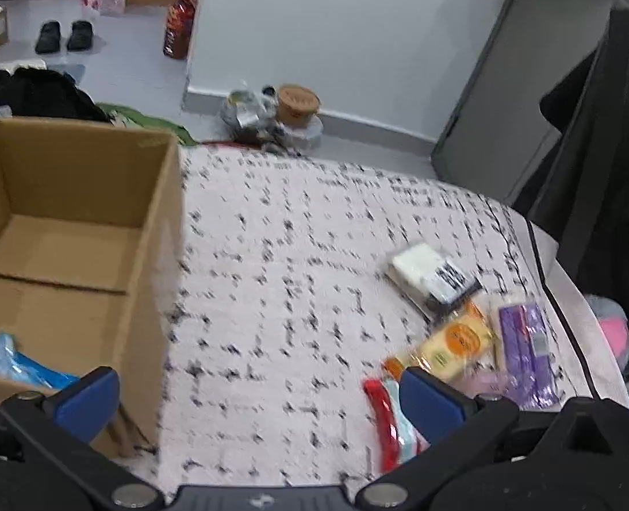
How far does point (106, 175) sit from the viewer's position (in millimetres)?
293

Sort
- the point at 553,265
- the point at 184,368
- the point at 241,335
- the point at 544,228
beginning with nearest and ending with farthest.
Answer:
1. the point at 184,368
2. the point at 241,335
3. the point at 553,265
4. the point at 544,228

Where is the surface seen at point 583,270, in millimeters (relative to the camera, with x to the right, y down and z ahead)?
(291, 13, 395)

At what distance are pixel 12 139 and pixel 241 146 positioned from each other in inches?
38.57

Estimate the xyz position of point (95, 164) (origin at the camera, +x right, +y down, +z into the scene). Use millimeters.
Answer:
(-162, -70, 286)

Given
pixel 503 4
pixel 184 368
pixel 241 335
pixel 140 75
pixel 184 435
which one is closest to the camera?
pixel 184 435

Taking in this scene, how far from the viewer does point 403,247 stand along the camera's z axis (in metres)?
0.401

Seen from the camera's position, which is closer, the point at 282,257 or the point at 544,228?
the point at 282,257

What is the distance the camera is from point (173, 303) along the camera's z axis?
290mm

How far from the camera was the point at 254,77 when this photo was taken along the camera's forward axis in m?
1.296

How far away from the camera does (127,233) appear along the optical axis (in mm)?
325

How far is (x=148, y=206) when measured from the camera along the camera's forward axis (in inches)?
12.51

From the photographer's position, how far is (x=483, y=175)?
4.152 ft

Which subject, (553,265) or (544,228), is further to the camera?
(544,228)

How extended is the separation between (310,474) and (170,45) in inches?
65.90

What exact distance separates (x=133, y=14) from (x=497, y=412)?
233.9cm

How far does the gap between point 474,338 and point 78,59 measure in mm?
1726

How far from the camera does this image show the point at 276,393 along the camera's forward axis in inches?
10.87

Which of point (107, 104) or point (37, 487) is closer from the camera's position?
point (37, 487)

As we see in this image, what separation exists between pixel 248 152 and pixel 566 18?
40.97 inches

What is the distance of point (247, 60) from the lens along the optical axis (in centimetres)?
124.5

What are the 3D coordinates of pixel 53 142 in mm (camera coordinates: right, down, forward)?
(-190, -87, 268)
